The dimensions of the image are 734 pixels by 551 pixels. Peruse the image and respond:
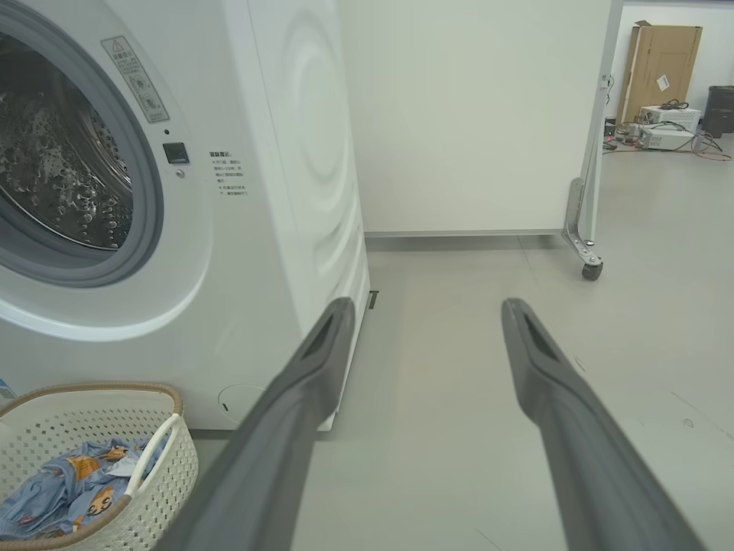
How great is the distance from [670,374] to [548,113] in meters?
0.66

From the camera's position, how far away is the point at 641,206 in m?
1.30

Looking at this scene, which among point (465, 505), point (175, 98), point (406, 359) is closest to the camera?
point (175, 98)

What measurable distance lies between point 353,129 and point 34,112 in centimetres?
60.7

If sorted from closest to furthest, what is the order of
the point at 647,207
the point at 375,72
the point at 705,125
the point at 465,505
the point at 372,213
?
the point at 465,505, the point at 375,72, the point at 372,213, the point at 647,207, the point at 705,125

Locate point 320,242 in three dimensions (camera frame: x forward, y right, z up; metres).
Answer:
(0.570, -0.069, 0.049)

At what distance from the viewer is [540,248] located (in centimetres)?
110.1

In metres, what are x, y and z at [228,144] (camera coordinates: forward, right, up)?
(0.388, -0.134, 0.126)

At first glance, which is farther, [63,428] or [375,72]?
[375,72]

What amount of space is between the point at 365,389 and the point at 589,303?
57.2cm

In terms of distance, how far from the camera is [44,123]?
0.70 m

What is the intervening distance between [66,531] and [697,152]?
2.78 metres

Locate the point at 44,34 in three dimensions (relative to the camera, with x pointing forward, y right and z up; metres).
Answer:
(0.371, -0.292, 0.219)

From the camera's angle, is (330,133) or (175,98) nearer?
(175,98)

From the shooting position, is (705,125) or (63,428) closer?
(63,428)

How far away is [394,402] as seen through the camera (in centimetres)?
65.7

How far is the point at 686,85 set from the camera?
2.35 m

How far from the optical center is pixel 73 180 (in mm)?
714

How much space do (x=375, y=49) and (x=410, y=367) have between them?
726 mm

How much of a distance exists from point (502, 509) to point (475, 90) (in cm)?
88.4

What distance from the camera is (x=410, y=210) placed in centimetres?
106.1

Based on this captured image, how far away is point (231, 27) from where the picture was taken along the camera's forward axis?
0.34 meters

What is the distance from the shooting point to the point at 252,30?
14.97 inches
